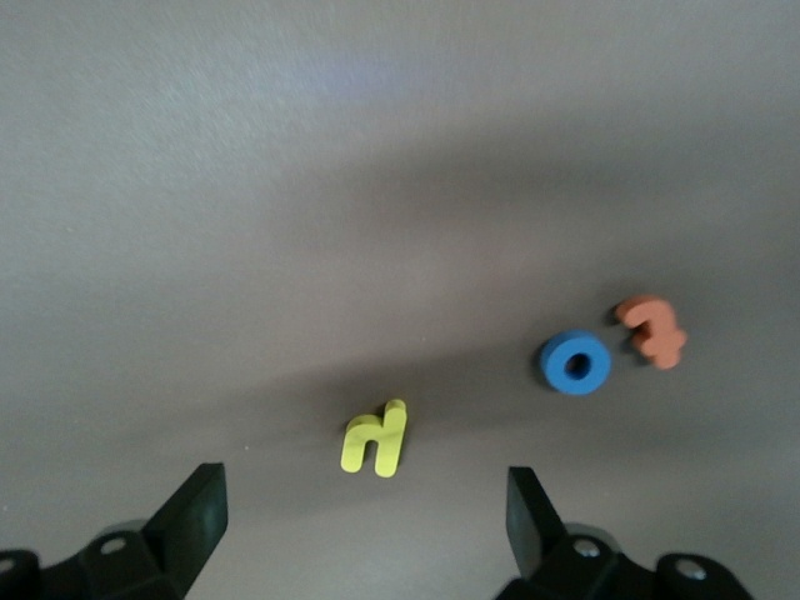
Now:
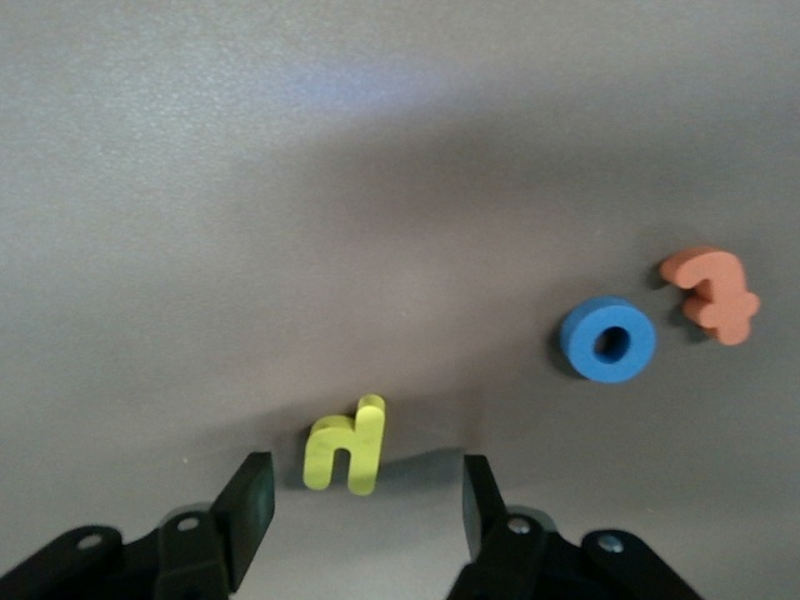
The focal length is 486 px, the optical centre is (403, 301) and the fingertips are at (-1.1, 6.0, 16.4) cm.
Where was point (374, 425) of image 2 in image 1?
[398, 423]
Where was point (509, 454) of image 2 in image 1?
[501, 447]
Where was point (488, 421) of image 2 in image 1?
[484, 420]
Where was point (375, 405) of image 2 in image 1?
[399, 407]
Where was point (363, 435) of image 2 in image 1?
[389, 430]
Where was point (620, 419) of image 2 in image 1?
[584, 422]
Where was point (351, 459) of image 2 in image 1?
[378, 448]
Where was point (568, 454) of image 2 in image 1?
[544, 448]
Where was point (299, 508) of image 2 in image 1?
[333, 483]
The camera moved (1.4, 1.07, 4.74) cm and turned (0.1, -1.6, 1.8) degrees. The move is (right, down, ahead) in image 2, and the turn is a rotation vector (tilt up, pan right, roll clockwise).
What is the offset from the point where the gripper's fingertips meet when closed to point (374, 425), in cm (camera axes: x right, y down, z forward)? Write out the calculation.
In image 1: (398, 423)
Lens distortion: small
With the camera's turn undone = (398, 423) rotated by (-0.1, 1.6, -1.8) degrees = (415, 424)
Parallax in x = 415 − 374 = 41 px
Pixels from centre = 415 − 403 = 12 px
Depth = (focal length × move right − pixels from centre × move ahead) / parallax = (486 × 1.4 − 12 × 4.74) / 41 = (680.4 − 56.88) / 41 = 623.52 / 41 = 15.2 cm
Right of the camera = (x − centre x) × depth / focal length = (374 − 403) × 15.2 / 486 = -0.9 cm
Down from the camera = (y − centre y) × depth / focal length = (425 − 301) × 15.2 / 486 = 3.9 cm
Offset = (right, down, depth) − fingertips = (-0.9, 3.9, 15.2) − (-1.1, 6.0, 16.4) = (0.2, -2.1, -1.2) cm
Would closing now pinch that exact spot? no
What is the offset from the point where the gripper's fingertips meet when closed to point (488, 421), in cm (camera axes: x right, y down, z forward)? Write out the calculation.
In image 1: (484, 420)
Lens distortion: small
With the camera's turn undone = (484, 420) rotated by (-0.1, 1.6, -1.8) degrees = (502, 419)
Parallax in x = 502 − 488 = 14 px
Pixels from centre = 502 − 403 = 99 px
Depth = (focal length × move right − pixels from centre × move ahead) / parallax = (486 × 1.4 − 99 × 4.74) / 14 = (680.4 − 469.26) / 14 = 211.14 / 14 = 15.1 cm
Right of the camera = (x − centre x) × depth / focal length = (488 − 403) × 15.1 / 486 = 2.6 cm
Down from the camera = (y − centre y) × depth / focal length = (421 − 301) × 15.1 / 486 = 3.7 cm
Offset = (right, down, depth) − fingertips = (2.6, 3.7, 15.1) − (-1.1, 6.0, 16.4) = (3.7, -2.3, -1.3) cm
Would closing now pinch that exact spot? no
